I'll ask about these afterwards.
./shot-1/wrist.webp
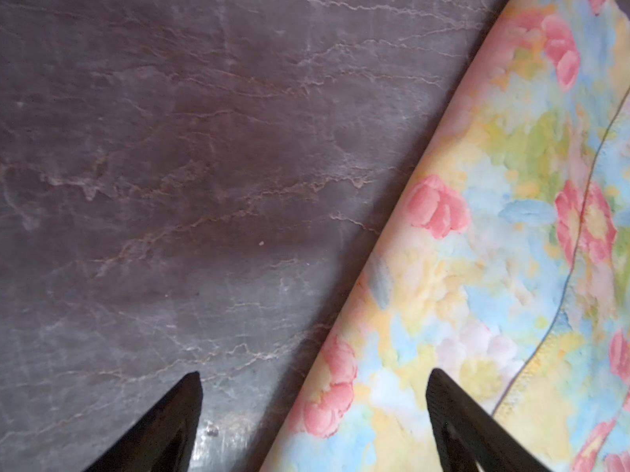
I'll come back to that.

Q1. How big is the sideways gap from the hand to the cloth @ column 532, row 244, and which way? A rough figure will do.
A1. 12 cm right, roughly.

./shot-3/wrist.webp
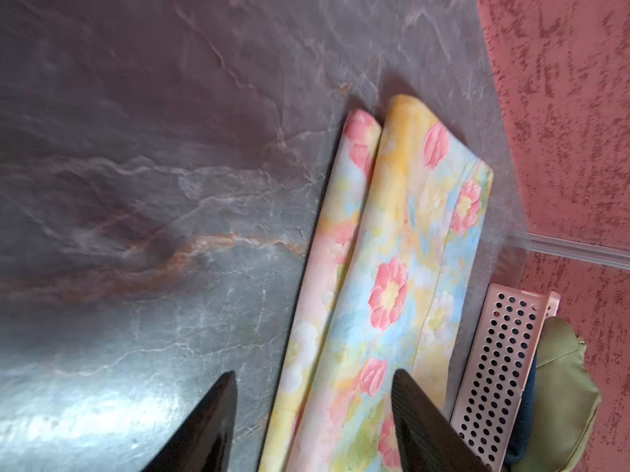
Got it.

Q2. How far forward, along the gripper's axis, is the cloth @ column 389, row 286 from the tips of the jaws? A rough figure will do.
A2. Roughly 8 cm ahead of the tips.

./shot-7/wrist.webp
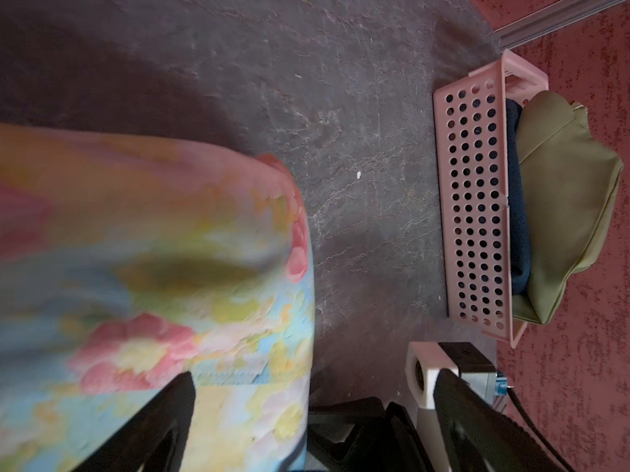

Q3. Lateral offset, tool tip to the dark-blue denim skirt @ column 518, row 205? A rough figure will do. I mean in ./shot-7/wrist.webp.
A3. It's 24 cm right.

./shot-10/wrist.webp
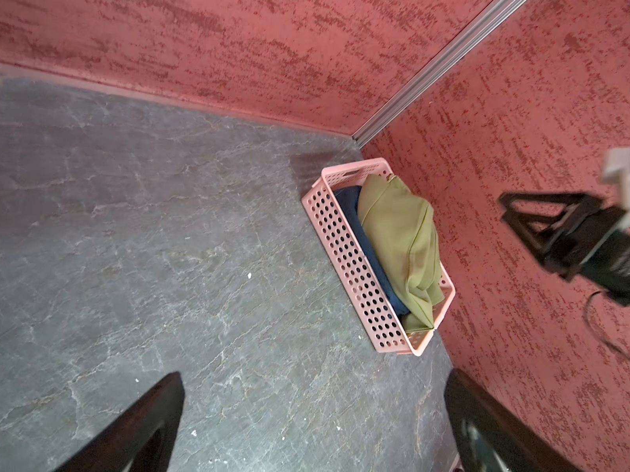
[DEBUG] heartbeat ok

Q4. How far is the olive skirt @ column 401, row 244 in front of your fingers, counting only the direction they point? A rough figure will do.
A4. 32 cm or so.

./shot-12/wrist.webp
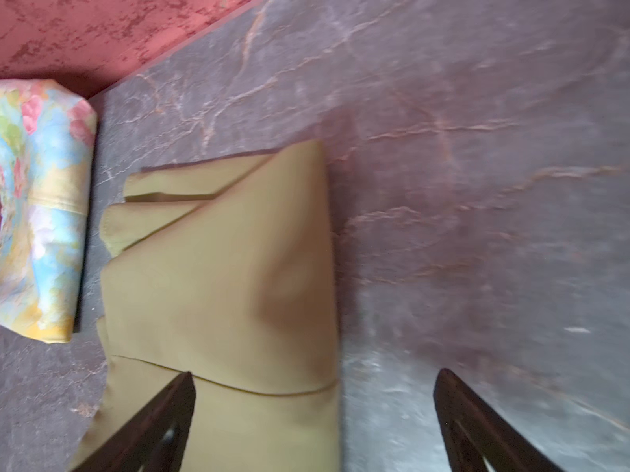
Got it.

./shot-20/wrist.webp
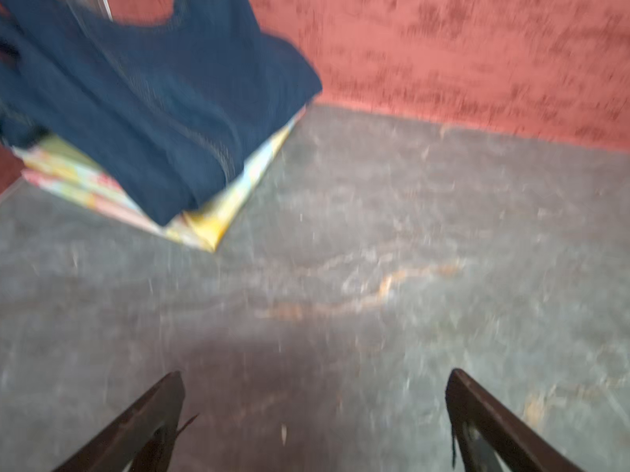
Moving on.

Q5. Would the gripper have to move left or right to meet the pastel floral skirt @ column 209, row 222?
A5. That's left.

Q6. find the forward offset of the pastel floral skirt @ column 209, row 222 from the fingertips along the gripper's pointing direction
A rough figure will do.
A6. 12 cm ahead.

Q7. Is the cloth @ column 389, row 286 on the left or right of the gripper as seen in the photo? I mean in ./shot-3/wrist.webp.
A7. The cloth @ column 389, row 286? right.

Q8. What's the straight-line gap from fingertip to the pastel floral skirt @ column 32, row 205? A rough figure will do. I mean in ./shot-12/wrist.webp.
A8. I'd put it at 32 cm.

